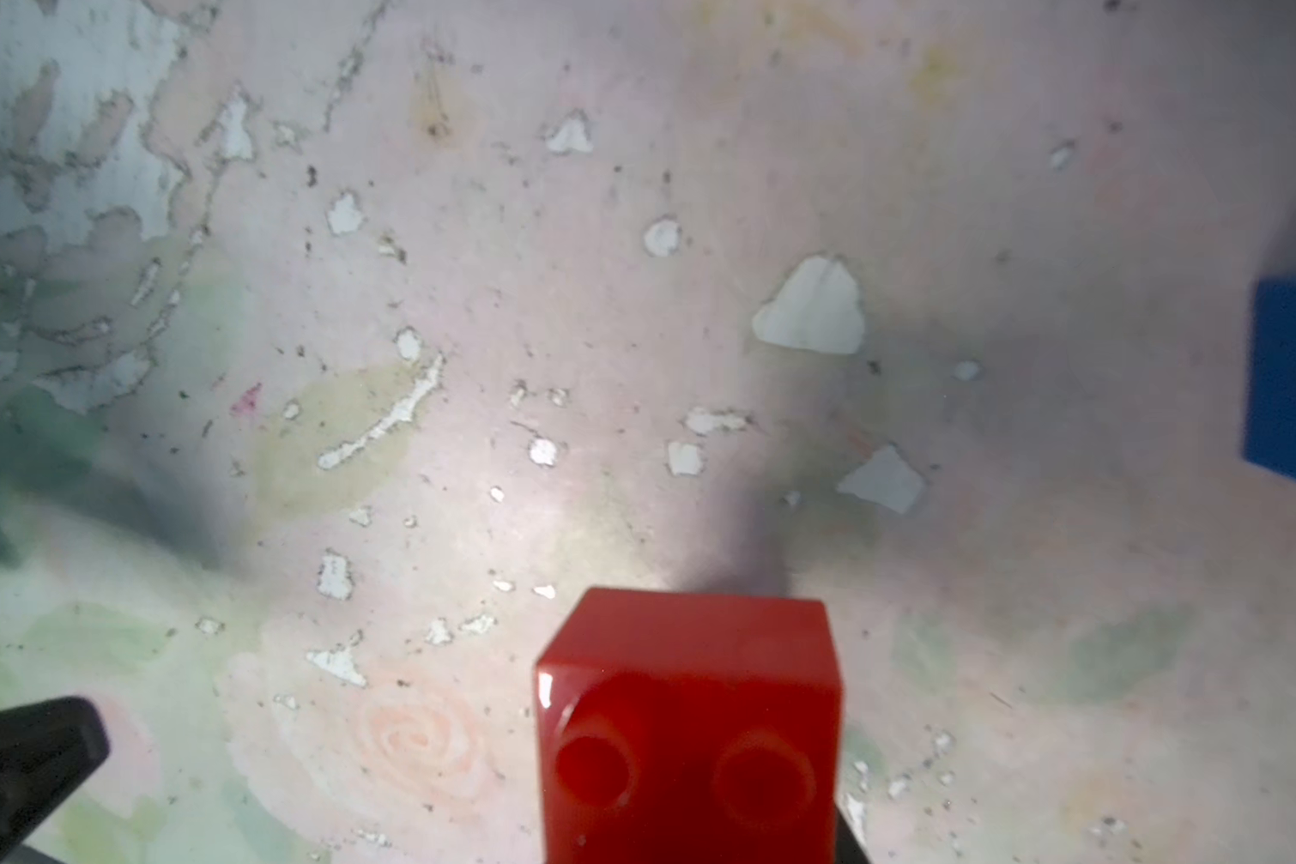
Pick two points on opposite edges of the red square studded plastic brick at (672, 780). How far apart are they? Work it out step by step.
Real size: about 3.1 cm
Edge pixels: (541, 773), (834, 789)
Apparent size = sqrt((834 - 541)^2 + (789 - 773)^2) = 293 px
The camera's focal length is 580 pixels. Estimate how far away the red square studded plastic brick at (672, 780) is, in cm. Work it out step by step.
Distance = focal length * real size / apparent size = 580 * 3.1 / 293 = 6.1 cm
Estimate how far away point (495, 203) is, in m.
0.113
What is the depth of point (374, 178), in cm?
11.4
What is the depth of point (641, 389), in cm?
12.1
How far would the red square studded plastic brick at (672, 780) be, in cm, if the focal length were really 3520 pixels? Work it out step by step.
Distance = focal length * real size / apparent size = 3520 * 3.1 / 293 = 37.2 cm
